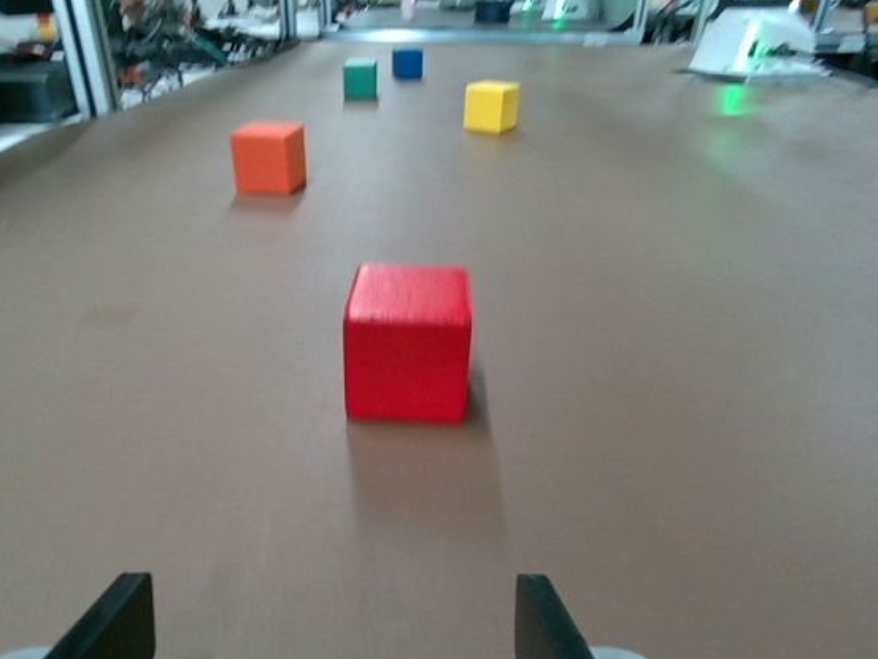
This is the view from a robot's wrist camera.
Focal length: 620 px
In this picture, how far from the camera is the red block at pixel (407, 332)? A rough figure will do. 23 centimeters
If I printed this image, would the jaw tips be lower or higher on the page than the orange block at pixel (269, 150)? lower
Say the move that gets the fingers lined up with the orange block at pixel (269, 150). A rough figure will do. left: 8 centimeters, up: 20 centimeters
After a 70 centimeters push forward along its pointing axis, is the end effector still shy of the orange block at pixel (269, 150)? no
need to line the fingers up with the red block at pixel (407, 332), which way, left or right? right
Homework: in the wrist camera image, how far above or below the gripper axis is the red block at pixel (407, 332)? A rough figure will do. up: 6 centimeters
